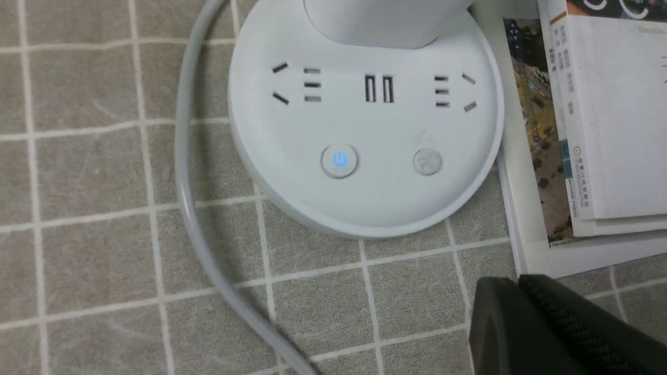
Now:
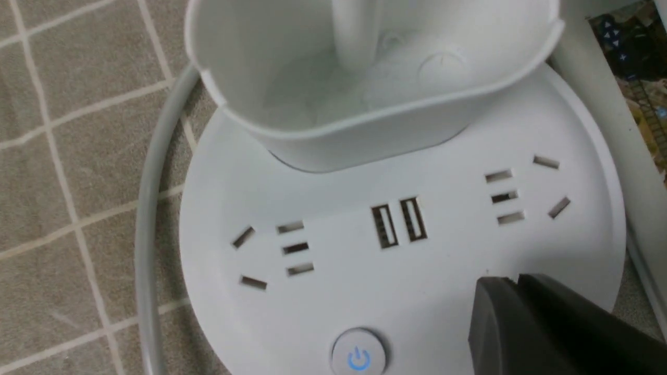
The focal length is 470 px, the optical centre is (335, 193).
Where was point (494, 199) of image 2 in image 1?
[436, 91]
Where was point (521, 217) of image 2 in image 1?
[448, 106]
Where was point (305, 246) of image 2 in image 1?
[319, 85]
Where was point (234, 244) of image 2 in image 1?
[273, 70]
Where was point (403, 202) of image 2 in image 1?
[384, 78]
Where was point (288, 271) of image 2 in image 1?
[305, 97]
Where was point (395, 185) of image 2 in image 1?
[381, 65]
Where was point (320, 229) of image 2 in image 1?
[330, 77]
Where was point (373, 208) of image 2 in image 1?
[366, 76]
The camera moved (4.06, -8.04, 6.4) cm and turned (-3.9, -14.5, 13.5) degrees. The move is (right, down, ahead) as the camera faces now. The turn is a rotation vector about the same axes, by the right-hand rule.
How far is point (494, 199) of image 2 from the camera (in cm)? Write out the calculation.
Same point in image 1: (436, 91)
Lens distortion: small
With the camera's turn undone = (436, 91) rotated by (3.9, 14.5, -13.5) degrees = (538, 8)
Disparity in y = 8 - 199 = -191 px
Pixels from centre = 8 - 193 = -185 px
Depth = (focal length * move down - pixels from centre * move ahead) / disparity = (470 * (-8.04) - (-185) * 6.4) / (-191) = (-3778.8 - (-1184)) / (-191) = -2594.8 / (-191) = 13.6 cm
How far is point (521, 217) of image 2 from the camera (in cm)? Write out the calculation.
Same point in image 1: (448, 106)
Lens distortion: small
With the camera's turn undone = (448, 106) rotated by (3.9, 14.5, -13.5) degrees = (556, 21)
Disparity in y = 21 - 217 = -196 px
Pixels from centre = 21 - 193 = -172 px
Depth = (focal length * move down - pixels from centre * move ahead) / disparity = (470 * (-8.04) - (-172) * 6.4) / (-196) = (-3778.8 - (-1100.8)) / (-196) = -2678 / (-196) = 13.7 cm
